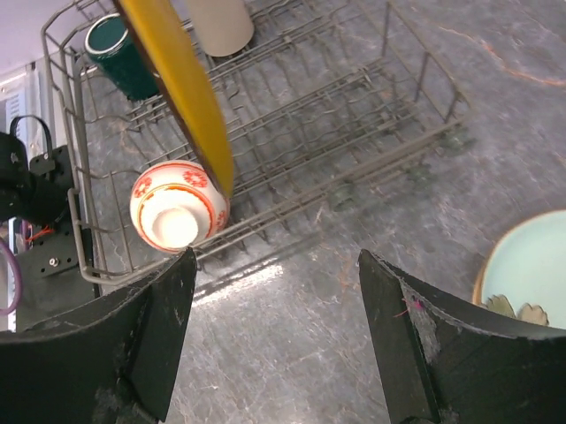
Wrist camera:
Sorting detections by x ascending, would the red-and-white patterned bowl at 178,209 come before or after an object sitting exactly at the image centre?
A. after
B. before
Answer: B
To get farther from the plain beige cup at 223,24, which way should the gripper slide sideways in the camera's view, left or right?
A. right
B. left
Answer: A
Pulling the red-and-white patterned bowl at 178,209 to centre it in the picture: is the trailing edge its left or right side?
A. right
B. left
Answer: B
